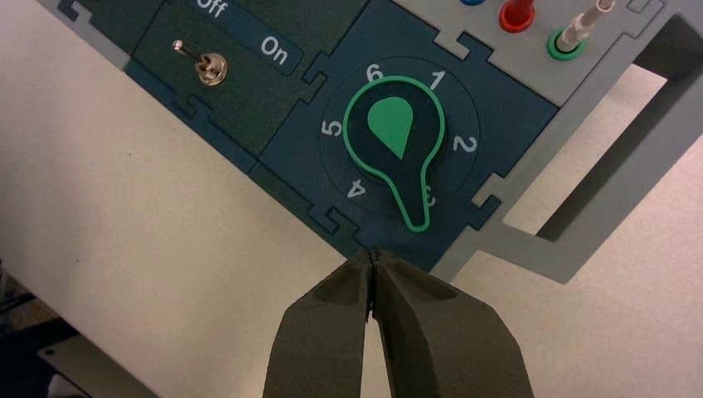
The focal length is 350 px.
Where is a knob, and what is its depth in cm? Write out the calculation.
Location: (395, 143)
Edges: (344, 143), (433, 158)
Span in pixels = √((433 − 344)² + (158 − 143)²) = 90 px
Physical span ≈ 3.6 cm
Distance from the camera = focal length × physical span / span in pixels = 350 × 3.6 / 90 = 14.0 cm
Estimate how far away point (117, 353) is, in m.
0.311
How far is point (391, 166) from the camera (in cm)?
14.3
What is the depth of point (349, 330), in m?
0.075
